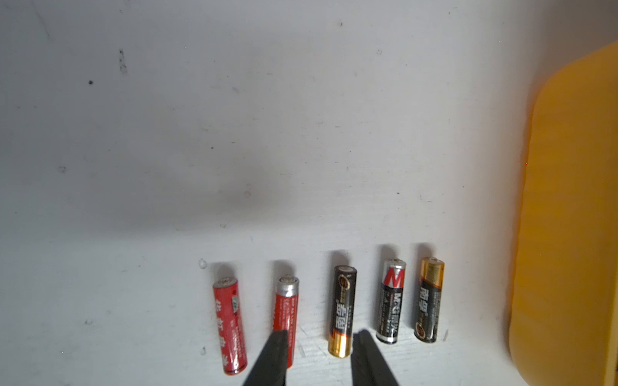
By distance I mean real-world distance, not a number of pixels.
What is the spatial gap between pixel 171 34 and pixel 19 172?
0.100 meters

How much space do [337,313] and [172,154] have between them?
126 mm

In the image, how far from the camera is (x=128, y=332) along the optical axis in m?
0.147

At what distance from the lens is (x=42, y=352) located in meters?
0.142

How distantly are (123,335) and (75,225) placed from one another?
0.061m

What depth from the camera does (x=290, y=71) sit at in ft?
0.503

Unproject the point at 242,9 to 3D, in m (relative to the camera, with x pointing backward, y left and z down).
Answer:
(-0.149, 0.037, -0.097)

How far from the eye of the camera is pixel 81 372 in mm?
144

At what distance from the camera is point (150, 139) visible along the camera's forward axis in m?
0.145

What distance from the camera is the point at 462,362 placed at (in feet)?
0.582

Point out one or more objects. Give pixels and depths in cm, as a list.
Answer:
- black-and-silver battery (391, 303): 15.5 cm
- red battery (286, 315): 14.6 cm
- black-and-gold battery (343, 311): 15.0 cm

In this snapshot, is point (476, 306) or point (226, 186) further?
point (476, 306)

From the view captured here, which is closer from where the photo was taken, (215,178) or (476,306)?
(215,178)

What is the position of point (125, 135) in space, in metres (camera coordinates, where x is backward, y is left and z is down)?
(-0.143, 0.097, -0.029)

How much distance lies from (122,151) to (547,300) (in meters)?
0.258

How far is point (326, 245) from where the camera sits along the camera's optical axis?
0.160 meters

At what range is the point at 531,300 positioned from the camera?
0.160 m

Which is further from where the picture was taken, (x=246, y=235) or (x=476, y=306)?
(x=476, y=306)
